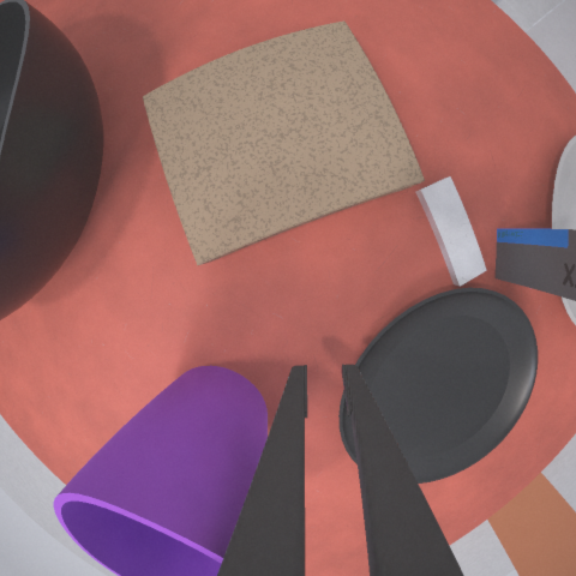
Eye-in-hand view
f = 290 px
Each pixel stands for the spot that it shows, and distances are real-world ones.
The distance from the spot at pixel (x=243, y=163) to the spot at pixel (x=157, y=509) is 0.148 m.
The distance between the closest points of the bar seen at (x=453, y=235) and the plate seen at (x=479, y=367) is 0.004 m.
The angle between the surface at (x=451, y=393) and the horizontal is 0 degrees.
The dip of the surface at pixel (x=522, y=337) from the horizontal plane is 34 degrees.
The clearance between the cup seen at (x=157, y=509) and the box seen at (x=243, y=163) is 0.065 m.
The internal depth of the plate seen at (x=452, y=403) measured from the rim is 0.012 m.
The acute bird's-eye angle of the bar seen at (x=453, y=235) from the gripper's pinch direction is 64 degrees.
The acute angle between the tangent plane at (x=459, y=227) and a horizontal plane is 0 degrees.
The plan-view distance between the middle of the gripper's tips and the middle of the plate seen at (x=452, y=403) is 0.102 m.
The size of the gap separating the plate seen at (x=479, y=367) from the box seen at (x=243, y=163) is 0.063 m.
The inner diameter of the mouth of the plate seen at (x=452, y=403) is 0.155 m.
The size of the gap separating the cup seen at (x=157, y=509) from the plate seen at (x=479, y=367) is 0.045 m.
